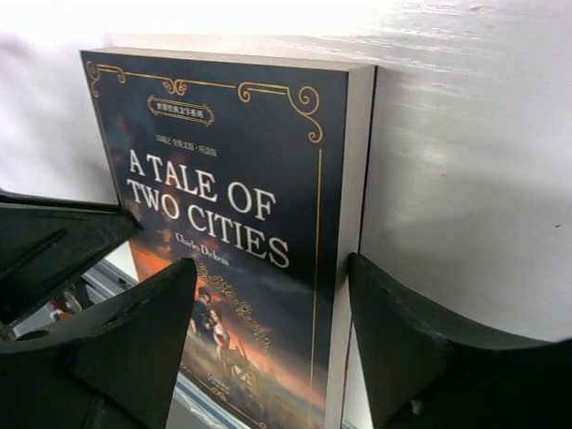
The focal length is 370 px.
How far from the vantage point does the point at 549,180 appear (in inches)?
3.98

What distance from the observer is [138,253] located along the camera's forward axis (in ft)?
0.719

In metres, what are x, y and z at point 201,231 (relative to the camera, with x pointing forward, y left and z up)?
(0.165, 0.038, -0.008)

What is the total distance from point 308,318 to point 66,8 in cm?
20.6

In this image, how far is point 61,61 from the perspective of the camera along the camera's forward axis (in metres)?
0.224

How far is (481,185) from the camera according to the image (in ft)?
0.368

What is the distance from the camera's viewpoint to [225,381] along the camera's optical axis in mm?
214

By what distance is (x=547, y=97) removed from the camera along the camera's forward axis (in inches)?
3.70

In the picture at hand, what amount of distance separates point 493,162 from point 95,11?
196mm

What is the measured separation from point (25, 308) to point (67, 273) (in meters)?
0.025

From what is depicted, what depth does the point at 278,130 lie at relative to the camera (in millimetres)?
116

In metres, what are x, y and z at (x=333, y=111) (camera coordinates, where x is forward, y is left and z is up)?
(0.103, -0.013, 0.028)

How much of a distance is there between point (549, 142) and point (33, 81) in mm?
304

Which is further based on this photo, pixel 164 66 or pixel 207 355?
pixel 207 355

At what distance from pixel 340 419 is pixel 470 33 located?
18.4cm

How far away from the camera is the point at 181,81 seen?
134 millimetres

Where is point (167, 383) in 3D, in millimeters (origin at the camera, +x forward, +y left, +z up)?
(112, 36, -52)

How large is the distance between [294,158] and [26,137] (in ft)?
0.968

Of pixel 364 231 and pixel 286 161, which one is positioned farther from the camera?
pixel 364 231

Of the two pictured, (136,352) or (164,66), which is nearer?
(136,352)

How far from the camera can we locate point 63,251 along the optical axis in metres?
0.189

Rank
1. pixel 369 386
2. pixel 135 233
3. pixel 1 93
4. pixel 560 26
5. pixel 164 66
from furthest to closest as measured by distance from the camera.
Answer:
1. pixel 1 93
2. pixel 135 233
3. pixel 164 66
4. pixel 369 386
5. pixel 560 26

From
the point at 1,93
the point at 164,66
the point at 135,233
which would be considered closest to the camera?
the point at 164,66
